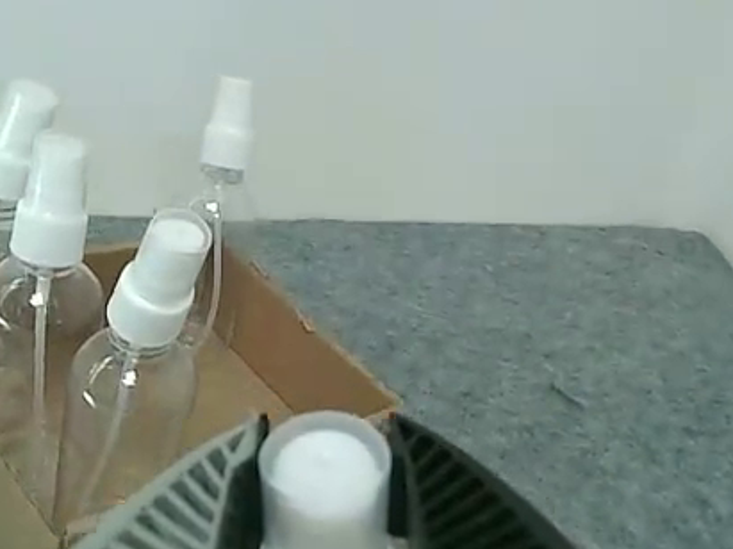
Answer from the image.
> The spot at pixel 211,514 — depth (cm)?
10.2 centimeters.
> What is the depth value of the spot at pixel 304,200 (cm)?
59.2 centimeters.
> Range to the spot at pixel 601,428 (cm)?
45.5 centimeters.
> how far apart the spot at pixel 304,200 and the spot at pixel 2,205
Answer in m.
0.304 meters.
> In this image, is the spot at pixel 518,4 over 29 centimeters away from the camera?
Yes.
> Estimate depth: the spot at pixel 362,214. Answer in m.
0.618 meters.
